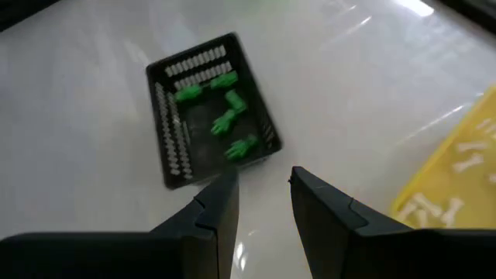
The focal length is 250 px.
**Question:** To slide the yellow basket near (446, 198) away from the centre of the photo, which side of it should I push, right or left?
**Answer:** Left

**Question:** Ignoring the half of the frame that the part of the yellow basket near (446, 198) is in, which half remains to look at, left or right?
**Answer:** Left

